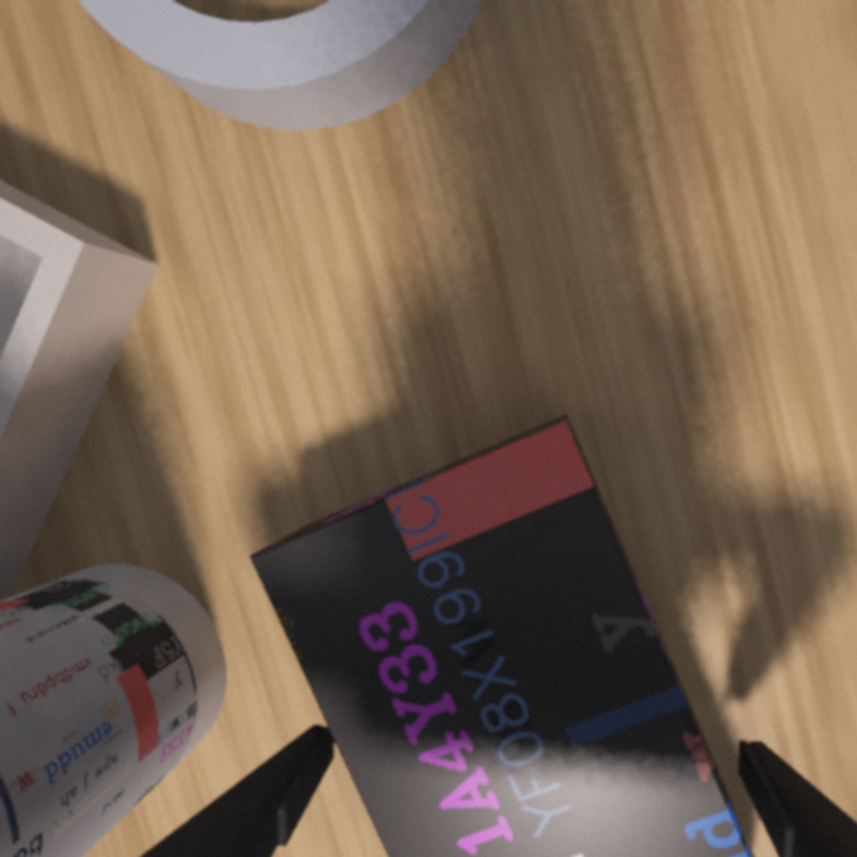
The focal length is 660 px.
end-effector offset to the box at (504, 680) (cm; count right and down and forward as positive)	[-0.7, -2.5, -1.6]
end-effector offset to the spot at (856, 185) (cm; positive means right and down and forward)	[7.9, -13.8, 1.9]
end-effector offset to the spot at (212, 118) (cm; positive means right and down and forward)	[-8.5, -15.8, 2.6]
